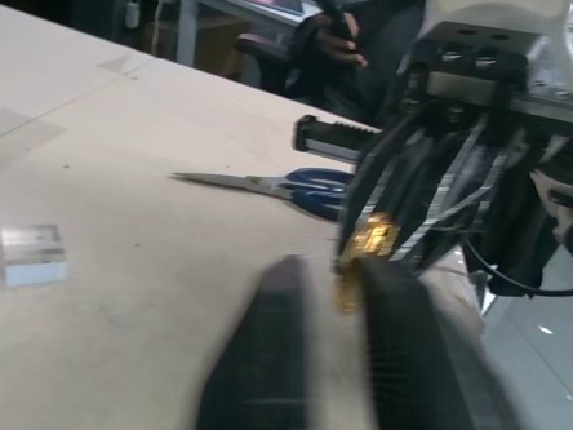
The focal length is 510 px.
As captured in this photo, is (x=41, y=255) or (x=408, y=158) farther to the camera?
(x=41, y=255)

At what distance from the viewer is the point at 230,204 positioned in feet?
1.280

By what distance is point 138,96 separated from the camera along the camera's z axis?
525mm

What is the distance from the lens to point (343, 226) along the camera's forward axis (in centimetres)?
11.5

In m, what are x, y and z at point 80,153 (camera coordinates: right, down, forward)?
(-0.159, -0.048, 0.397)

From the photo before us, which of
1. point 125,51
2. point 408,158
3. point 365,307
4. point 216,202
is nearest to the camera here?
point 365,307

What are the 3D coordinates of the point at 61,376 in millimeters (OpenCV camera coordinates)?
(-100, 72, 223)

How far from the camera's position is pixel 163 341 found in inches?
10.05

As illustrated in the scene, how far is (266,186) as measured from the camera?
41.5 cm

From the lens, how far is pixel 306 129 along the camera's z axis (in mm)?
204

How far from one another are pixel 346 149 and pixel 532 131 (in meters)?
0.071

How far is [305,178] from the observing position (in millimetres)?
440

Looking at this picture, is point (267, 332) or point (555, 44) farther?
point (555, 44)

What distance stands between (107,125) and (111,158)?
0.196 feet

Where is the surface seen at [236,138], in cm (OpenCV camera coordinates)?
(-4.7, -7.2, 49.6)

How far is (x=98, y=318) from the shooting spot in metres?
0.257

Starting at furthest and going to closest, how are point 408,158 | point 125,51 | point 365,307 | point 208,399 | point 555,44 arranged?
point 125,51 → point 555,44 → point 408,158 → point 365,307 → point 208,399

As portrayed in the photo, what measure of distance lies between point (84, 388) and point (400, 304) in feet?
0.622

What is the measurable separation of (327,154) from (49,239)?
17.0 cm

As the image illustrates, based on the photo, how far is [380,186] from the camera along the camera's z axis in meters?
0.122

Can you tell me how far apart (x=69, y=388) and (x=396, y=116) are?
17.8 cm

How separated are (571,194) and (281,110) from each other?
43.6cm
